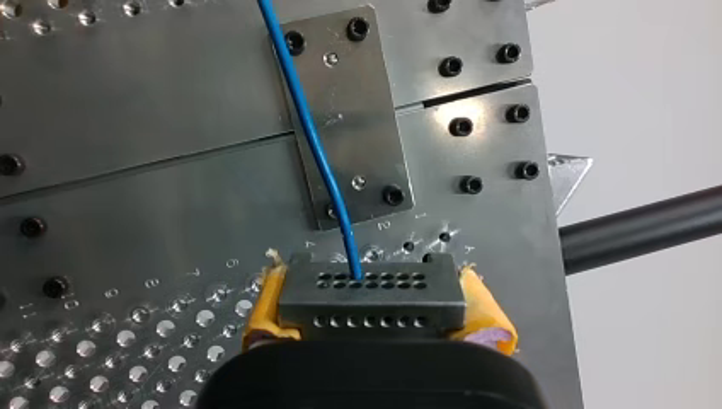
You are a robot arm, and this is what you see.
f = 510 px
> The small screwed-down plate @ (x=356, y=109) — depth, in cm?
Looks like 24.7 cm.
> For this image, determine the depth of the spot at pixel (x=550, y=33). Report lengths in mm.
Close to 293 mm.
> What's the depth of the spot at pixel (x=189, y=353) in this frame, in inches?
I'd estimate 10.4 in.
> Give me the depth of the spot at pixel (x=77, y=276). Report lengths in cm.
Around 25.0 cm.
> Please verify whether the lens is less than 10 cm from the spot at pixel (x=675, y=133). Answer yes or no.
No
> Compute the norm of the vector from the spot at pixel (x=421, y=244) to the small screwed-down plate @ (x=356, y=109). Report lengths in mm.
The distance is about 77 mm.
